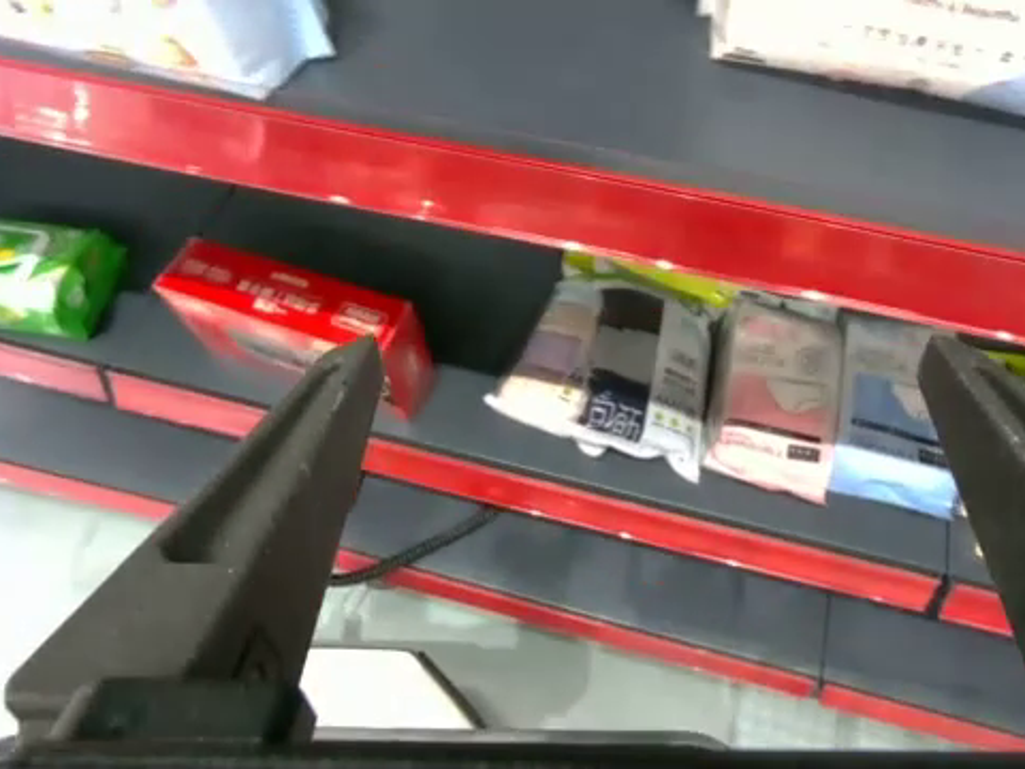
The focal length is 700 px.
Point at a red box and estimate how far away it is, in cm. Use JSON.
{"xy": [265, 310], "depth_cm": 62.7}
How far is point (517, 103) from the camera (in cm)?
33.6
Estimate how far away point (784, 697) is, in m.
1.10
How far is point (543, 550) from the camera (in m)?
1.08
